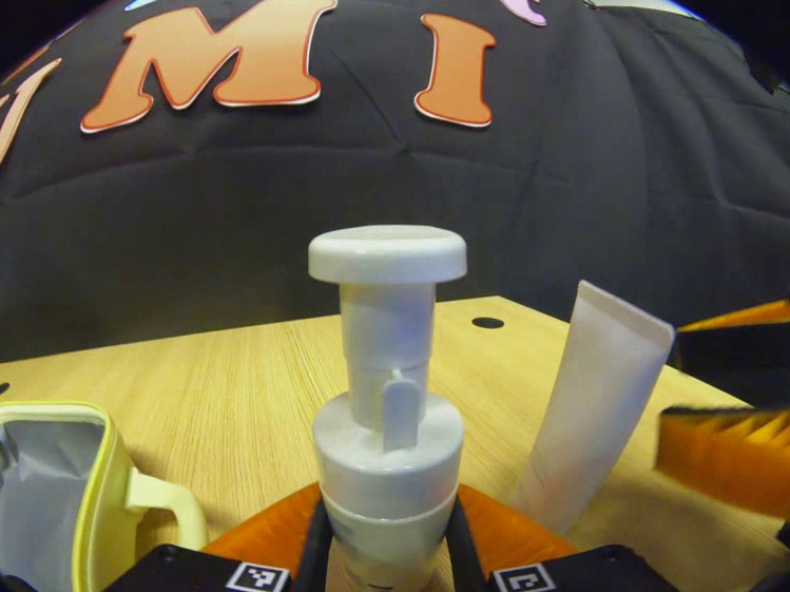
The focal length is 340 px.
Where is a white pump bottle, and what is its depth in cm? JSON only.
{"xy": [385, 428], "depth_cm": 8.6}
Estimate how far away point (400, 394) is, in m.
0.083
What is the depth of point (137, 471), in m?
0.172
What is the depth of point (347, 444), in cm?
9.0
